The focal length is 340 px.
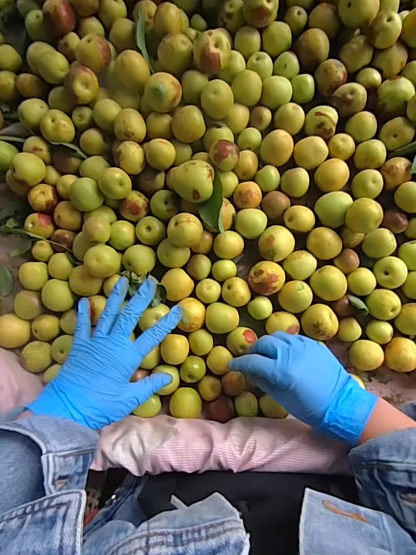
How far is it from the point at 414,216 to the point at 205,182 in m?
0.256

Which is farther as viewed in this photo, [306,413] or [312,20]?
[312,20]

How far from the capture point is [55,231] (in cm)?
42.3

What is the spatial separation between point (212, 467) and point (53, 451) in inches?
6.17

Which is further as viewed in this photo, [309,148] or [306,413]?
[309,148]

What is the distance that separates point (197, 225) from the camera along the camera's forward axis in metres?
0.380

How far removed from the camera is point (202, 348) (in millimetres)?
408

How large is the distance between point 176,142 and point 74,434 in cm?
33.0

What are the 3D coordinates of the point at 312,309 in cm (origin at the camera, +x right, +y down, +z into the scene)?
(12.4, 3.7, 39.8)

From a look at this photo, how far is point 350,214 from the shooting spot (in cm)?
38.2

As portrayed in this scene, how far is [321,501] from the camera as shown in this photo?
9.13 inches

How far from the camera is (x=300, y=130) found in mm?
422

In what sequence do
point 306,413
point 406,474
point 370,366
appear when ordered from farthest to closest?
point 370,366 → point 306,413 → point 406,474

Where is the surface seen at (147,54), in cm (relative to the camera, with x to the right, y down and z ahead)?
(-7.2, -26.5, 40.2)

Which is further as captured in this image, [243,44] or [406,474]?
[243,44]

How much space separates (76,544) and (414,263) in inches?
16.33

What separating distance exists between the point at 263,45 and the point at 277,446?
46.1 centimetres

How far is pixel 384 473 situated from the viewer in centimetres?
26.3

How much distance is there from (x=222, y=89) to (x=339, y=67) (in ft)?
0.478

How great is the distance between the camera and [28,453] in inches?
10.22

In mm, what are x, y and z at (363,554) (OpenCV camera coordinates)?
(81, 144, 176)

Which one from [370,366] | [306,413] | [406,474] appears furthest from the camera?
[370,366]

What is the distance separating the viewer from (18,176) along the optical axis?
38.5 cm
